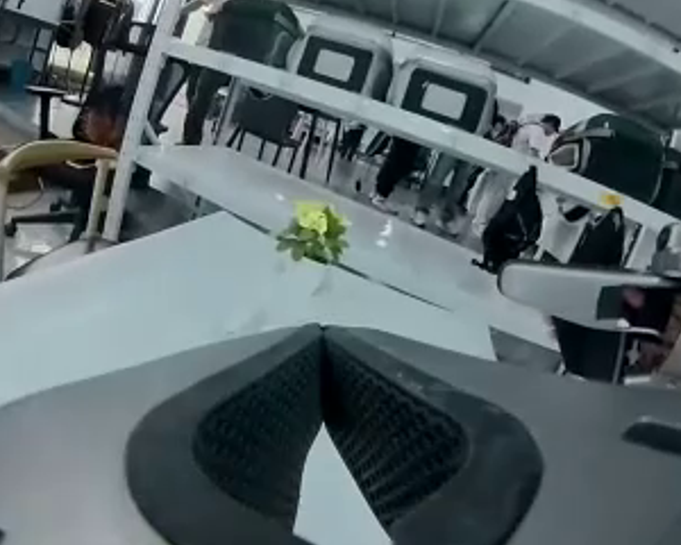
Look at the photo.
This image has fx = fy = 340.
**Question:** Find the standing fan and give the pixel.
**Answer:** There isn't a standing fan in this view.

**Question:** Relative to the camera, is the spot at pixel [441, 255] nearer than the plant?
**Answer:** no

